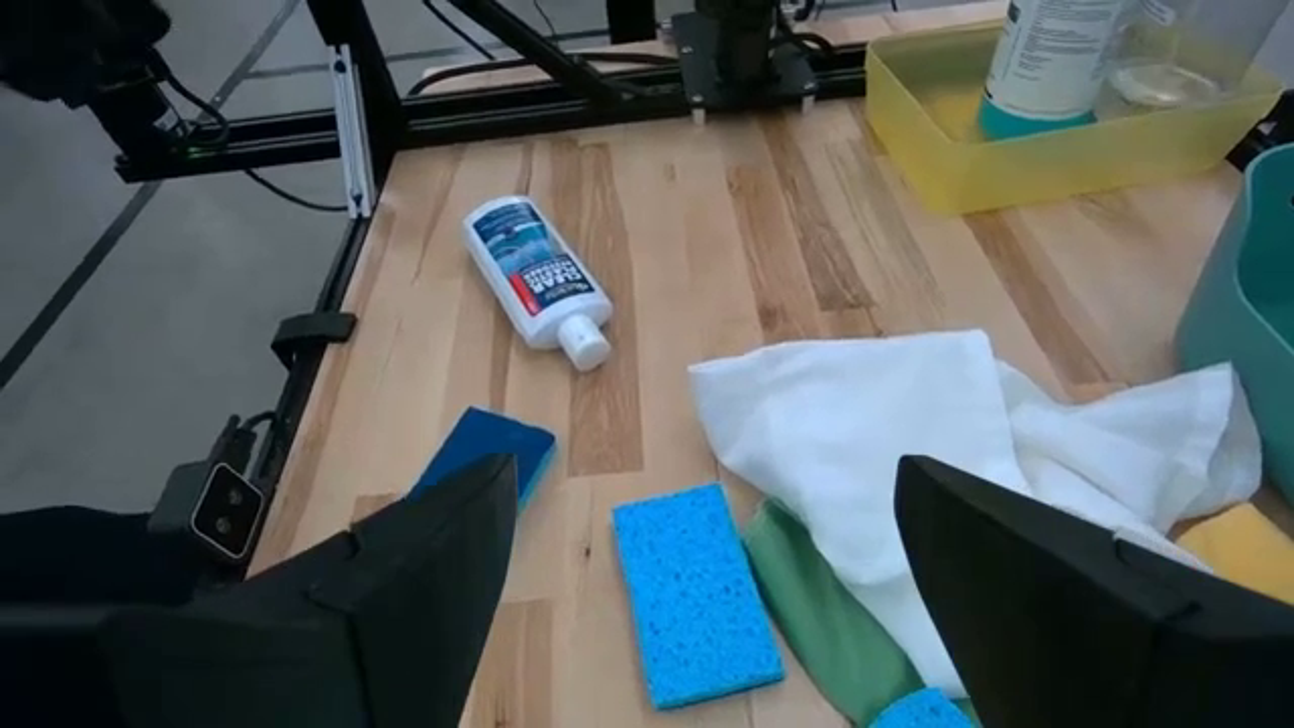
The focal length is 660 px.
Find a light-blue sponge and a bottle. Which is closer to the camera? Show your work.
Light-blue sponge: pixel (708, 648), depth: about 30.9 cm
Bottle: pixel (555, 302), depth: about 45.1 cm
Compare the depths: 30.9 < 45.1
Answer: light-blue sponge
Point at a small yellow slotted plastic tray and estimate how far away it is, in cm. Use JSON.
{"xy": [967, 172], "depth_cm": 48.8}
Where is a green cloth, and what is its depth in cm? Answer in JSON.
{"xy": [856, 664], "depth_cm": 31.0}
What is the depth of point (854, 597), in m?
0.330
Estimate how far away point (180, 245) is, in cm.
200.2
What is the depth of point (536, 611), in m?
0.344
